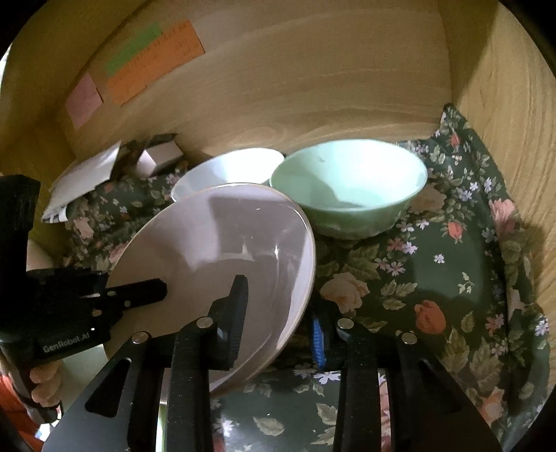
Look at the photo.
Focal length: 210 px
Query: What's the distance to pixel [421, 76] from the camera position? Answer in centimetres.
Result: 16.6 centimetres
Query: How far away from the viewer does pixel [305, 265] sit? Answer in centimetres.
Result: 10.4 centimetres
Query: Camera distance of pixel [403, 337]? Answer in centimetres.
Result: 6.5 centimetres
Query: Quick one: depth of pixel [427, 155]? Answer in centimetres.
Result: 22.5 centimetres
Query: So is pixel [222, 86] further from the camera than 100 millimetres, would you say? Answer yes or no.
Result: yes
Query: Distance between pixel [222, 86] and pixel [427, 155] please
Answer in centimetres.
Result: 29.7 centimetres
